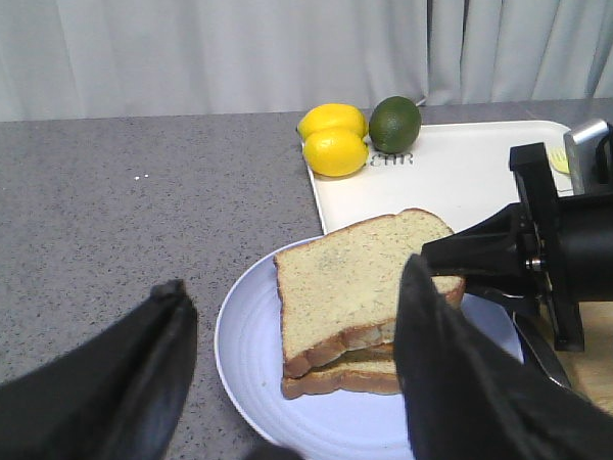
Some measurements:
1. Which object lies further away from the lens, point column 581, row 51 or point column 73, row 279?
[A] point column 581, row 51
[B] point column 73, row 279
A
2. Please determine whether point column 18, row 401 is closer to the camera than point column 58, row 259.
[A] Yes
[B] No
A
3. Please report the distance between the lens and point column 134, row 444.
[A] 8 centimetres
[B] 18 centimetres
A
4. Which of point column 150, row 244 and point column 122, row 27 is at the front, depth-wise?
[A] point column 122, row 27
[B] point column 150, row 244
B
